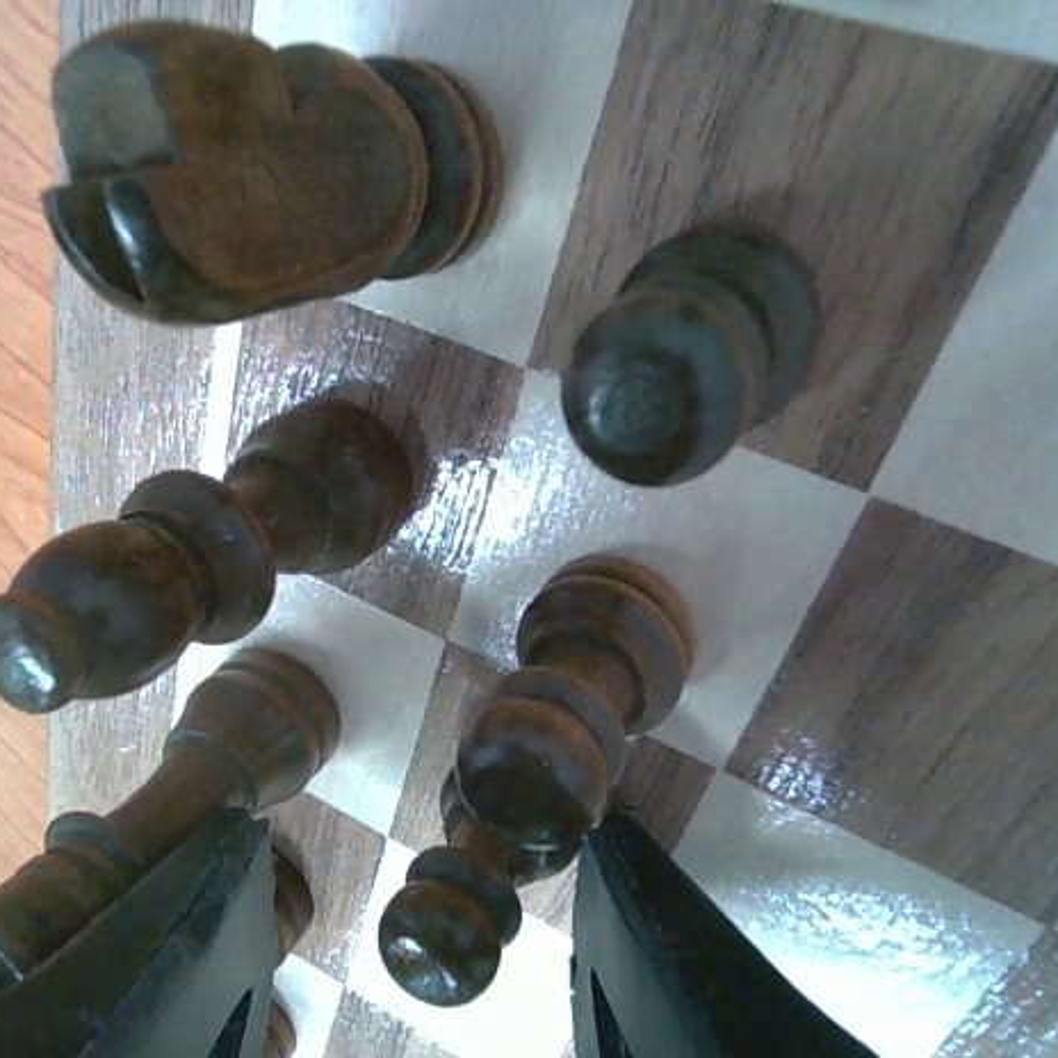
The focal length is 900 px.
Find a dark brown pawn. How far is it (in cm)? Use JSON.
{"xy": [101, 609], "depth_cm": 5.9}
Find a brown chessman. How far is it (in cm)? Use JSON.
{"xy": [249, 176], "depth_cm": 5.0}
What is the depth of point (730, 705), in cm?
8.2
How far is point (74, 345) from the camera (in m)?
0.101
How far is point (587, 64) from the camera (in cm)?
6.7
